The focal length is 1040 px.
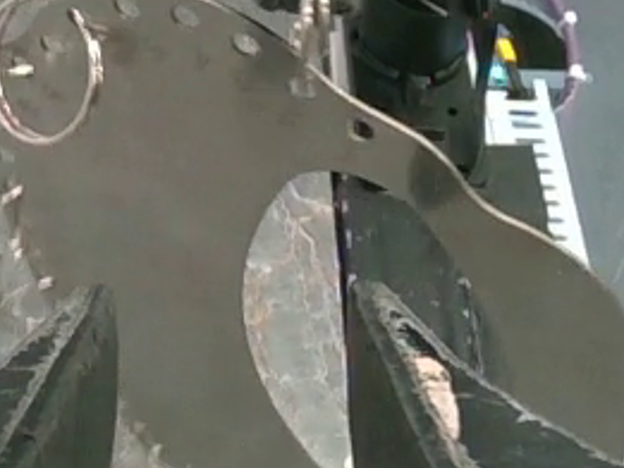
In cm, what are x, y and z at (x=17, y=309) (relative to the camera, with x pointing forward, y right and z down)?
(50.2, -14.5, 3.7)

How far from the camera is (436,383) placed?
107 mm

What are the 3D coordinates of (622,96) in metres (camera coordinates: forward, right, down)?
(0.625, 0.184, -0.083)

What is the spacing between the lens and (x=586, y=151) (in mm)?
598

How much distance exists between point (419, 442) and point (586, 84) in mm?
567

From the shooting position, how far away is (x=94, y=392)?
0.122m

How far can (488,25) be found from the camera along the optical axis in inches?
25.19

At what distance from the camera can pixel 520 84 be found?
2.035ft

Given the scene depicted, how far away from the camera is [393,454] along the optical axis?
0.103 meters

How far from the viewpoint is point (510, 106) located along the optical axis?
610 mm

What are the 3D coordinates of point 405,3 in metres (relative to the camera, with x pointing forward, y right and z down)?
(0.542, 0.048, -0.122)

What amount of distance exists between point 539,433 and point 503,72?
0.549m

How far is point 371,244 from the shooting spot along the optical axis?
54.5 cm

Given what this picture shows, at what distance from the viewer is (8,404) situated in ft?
0.323
